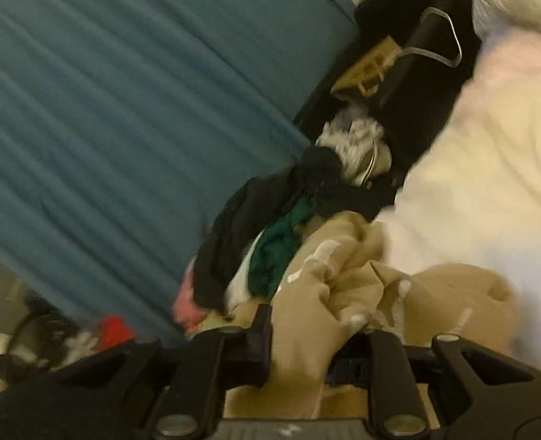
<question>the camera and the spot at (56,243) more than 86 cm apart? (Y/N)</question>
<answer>Y.</answer>
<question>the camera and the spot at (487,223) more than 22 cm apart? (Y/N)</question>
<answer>Y.</answer>
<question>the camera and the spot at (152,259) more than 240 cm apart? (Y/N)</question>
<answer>N.</answer>
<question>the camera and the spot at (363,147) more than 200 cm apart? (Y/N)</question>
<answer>N.</answer>
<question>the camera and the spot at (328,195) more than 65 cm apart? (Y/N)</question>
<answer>Y.</answer>
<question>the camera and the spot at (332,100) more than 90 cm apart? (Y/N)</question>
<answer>Y.</answer>
